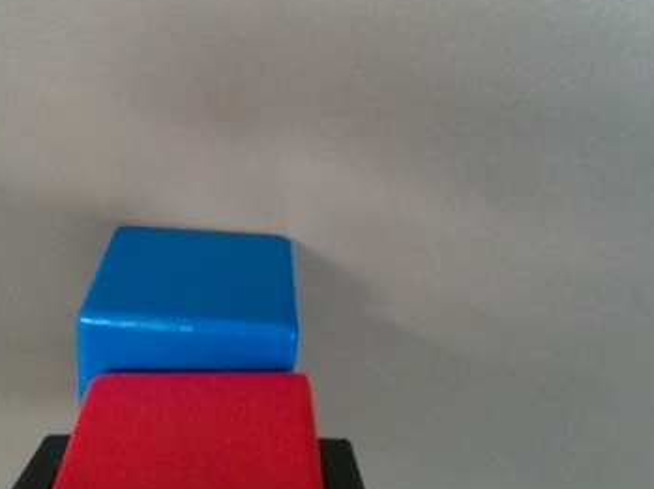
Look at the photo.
1. Which is the closer of the two, the red block at (182,484) or the blue cube at (192,298)?
red block
2. Tell me how wide the blue cube at (192,298) is. Use inches.
2.0
